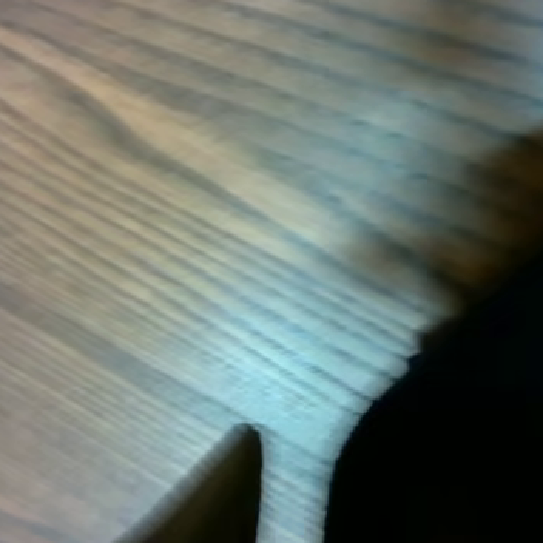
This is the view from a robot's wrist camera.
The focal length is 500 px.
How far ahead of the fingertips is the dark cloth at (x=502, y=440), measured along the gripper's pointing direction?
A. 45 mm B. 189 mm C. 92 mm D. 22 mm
D
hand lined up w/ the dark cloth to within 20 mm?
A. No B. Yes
A
